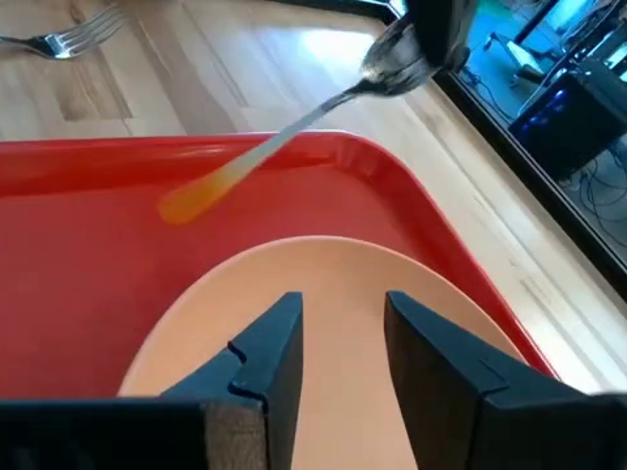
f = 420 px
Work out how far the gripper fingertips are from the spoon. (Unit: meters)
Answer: The gap is 0.138 m.
